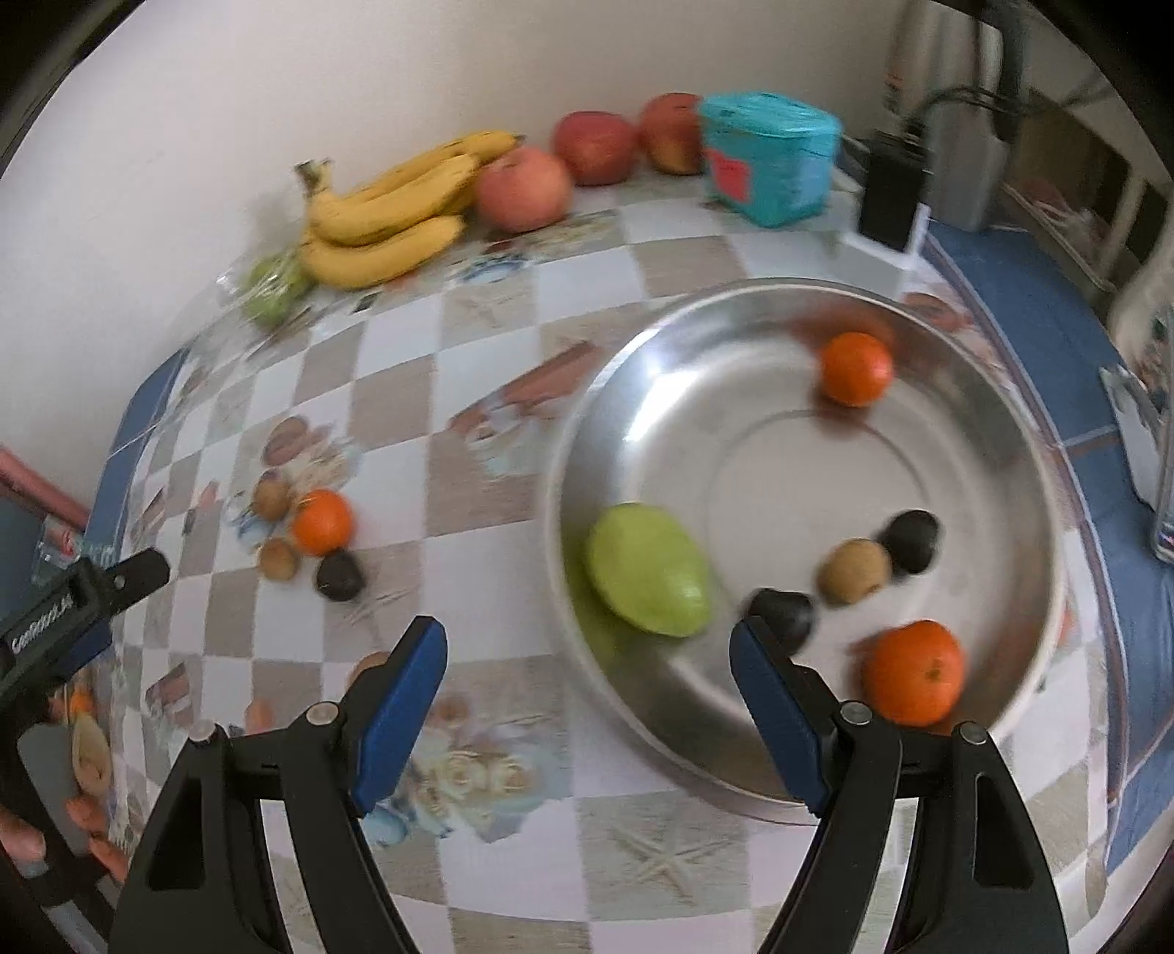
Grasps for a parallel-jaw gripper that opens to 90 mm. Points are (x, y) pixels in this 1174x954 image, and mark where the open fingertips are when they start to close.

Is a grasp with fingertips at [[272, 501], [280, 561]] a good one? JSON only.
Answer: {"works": false, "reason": "finger_hits_object"}

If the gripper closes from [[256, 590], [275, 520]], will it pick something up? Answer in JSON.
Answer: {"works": false, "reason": "misses"}

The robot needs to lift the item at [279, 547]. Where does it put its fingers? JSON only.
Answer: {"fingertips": [[275, 600], [299, 528]]}

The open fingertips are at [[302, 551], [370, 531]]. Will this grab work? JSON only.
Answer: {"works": true}

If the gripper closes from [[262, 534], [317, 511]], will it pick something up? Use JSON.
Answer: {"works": false, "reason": "finger_hits_object"}

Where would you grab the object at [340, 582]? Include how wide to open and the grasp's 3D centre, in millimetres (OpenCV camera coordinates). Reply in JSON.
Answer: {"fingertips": [[326, 624], [336, 488]], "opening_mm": 77, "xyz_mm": [-136, 26, 212]}

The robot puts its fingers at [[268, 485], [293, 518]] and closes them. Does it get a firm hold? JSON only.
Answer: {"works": true}

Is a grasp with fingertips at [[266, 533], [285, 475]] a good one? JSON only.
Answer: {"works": true}

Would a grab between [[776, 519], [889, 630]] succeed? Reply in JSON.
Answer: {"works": false, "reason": "blocked"}

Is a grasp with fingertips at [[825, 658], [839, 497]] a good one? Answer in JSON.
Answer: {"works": true}

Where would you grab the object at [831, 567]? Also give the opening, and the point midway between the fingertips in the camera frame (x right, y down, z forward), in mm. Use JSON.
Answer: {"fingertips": [[852, 629], [855, 527]], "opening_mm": 42, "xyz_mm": [108, 29, 156]}

